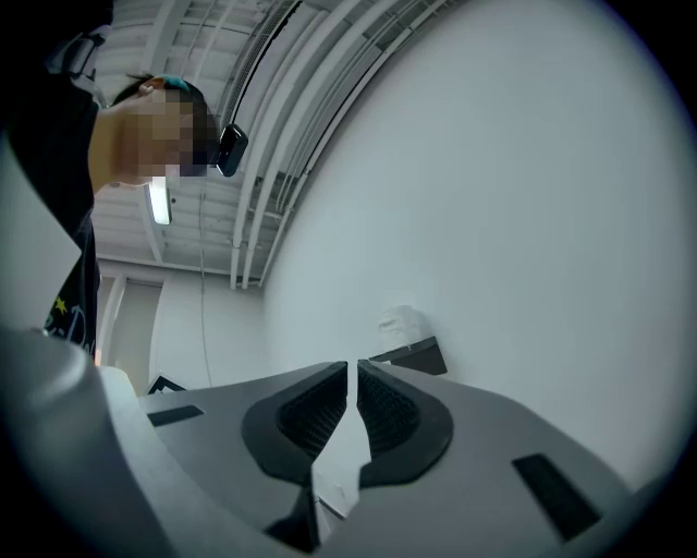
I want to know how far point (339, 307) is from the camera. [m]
0.741 metres
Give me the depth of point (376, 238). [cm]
60.0 centimetres
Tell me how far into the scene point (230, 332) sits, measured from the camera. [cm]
193.4 centimetres
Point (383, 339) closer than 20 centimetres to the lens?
no
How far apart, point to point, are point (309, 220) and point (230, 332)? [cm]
196.2 centimetres
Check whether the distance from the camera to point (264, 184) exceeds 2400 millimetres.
no
